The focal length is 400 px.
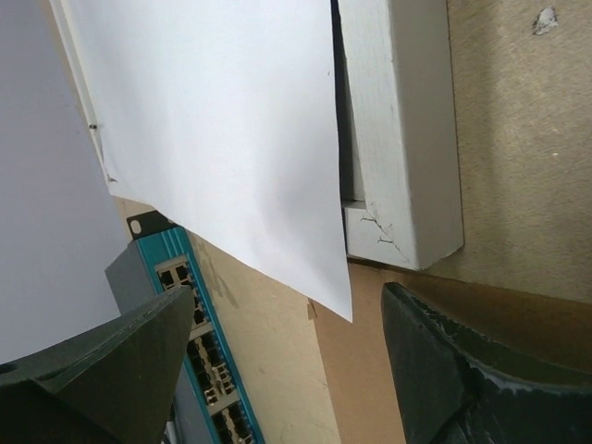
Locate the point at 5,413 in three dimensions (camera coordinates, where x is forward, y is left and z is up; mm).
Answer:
(56, 41, -27)

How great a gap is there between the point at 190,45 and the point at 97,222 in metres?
0.496

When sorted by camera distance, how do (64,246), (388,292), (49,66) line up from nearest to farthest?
(388,292) < (64,246) < (49,66)

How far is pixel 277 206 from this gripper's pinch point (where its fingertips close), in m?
0.041

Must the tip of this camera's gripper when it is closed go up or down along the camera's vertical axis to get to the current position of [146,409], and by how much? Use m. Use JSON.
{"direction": "down", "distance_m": 0.023}

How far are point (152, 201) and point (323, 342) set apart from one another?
19.5 centimetres

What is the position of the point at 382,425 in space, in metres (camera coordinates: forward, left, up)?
(0.196, -0.044, -0.102)

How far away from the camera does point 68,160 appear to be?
62.4 cm

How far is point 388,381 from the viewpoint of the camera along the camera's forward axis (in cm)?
18.2

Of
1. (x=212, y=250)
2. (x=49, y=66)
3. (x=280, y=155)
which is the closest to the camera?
(x=280, y=155)

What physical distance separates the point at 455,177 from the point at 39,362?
0.381 feet

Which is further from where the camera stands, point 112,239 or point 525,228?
point 112,239

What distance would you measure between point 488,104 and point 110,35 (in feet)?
1.012

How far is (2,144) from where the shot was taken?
0.590 metres

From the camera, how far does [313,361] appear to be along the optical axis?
9.43 inches

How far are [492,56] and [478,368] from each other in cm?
8.2

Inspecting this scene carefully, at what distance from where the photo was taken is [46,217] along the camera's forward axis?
591 mm

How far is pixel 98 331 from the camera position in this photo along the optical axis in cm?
9.7

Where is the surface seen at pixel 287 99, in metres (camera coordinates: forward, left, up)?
(0.144, 0.003, 0.044)

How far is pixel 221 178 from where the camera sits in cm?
21.2

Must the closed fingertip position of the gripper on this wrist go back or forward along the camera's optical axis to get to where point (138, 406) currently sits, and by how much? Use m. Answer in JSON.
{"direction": "back", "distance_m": 0.049}

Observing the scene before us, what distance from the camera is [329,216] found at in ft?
0.461

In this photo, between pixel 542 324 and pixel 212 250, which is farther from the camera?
pixel 212 250

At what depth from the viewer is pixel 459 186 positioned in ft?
0.403

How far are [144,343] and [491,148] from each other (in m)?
0.109

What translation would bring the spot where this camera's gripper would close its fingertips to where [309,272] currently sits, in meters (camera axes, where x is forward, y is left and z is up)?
(0.017, -0.009, 0.006)

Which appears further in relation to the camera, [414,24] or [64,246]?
[64,246]
